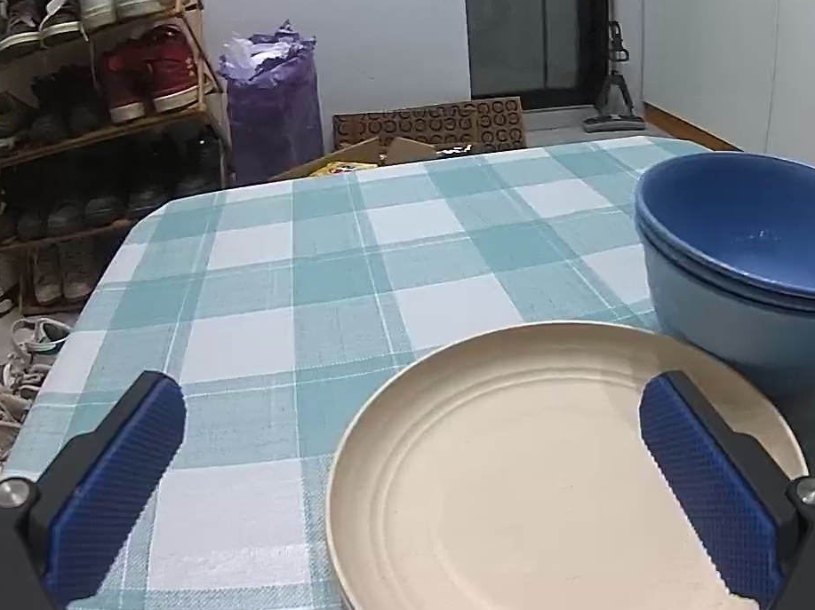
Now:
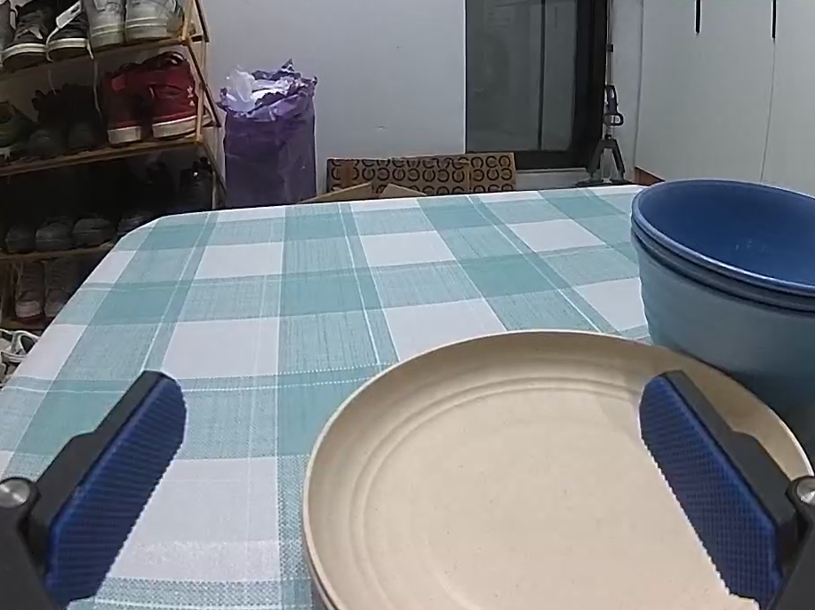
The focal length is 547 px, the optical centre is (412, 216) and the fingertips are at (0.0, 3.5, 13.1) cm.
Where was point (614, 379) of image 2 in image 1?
[620, 367]
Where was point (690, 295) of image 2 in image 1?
[691, 290]
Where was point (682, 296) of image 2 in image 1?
[684, 290]
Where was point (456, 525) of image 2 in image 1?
[469, 522]
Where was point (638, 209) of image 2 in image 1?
[641, 196]
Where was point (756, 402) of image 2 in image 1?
[757, 395]
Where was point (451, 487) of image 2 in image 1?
[464, 484]
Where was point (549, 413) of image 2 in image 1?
[557, 405]
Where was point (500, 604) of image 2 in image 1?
[511, 601]
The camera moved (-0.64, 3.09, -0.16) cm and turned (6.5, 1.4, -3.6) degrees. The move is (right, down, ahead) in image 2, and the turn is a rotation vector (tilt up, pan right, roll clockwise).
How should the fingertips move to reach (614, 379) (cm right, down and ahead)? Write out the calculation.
In image 1: (620, 367)
Lens distortion: large, but it mostly cancels out here
With the camera's turn undone = (620, 367) rotated by (-6.5, -1.4, 3.6) degrees = (601, 448)
Shift in y = 448 − 379 = 69 px
Pixels from centre = 448 − 216 = 232 px
Depth = (focal length × move down − pixels from centre × move ahead) ÷ shift = (547 × 3.09 − 232 × (-0.16)) ÷ 69 = (1690.23 − (-37.12)) ÷ 69 = 1727.35 ÷ 69 = 25.0 cm
Right of the camera ≈ 10.1 cm
Down from the camera ≈ 8.2 cm
Offset = (right, down, depth) − fingertips = (10.1, 8.2, 25.0) − (0.0, 3.5, 13.1) = (10.1, 4.7, 11.9) cm
Between the fingers? no
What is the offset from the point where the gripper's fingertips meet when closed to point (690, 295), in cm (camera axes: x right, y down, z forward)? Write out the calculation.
In image 1: (691, 290)
Lens distortion: large, but it mostly cancels out here
With the camera's turn undone = (691, 290) rotated by (-6.5, -1.4, 3.6) degrees = (674, 370)
Shift in y = 370 − 295 = 75 px
Pixels from centre = 370 − 216 = 154 px
Depth = (focal length × move down − pixels from centre × move ahead) ÷ shift = (547 × 3.09 − 154 × (-0.16)) ÷ 75 = (1690.23 − (-24.64)) ÷ 75 = 1714.87 ÷ 75 = 22.9 cm
Right of the camera ≈ 12.9 cm
Down from the camera ≈ 3.7 cm
Offset = (right, down, depth) − fingertips = (12.9, 3.7, 22.9) − (0.0, 3.5, 13.1) = (12.9, 0.2, 9.8) cm
Between the fingers? no
